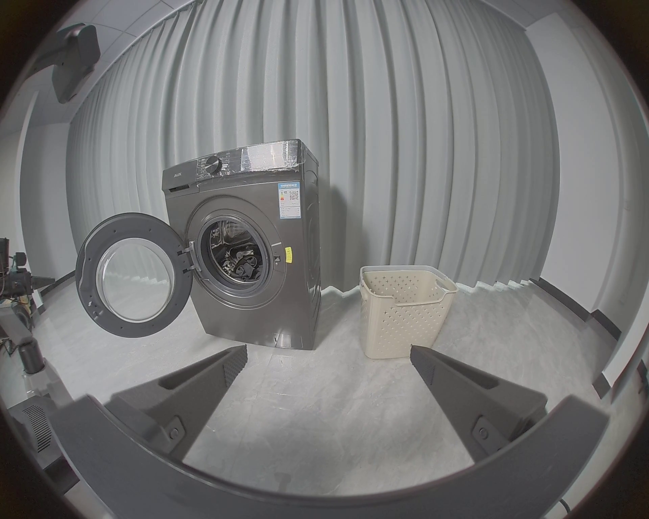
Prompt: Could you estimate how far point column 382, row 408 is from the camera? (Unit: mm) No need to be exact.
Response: 488

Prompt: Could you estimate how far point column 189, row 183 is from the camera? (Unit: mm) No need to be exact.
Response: 501

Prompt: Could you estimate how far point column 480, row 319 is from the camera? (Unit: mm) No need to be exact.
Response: 842

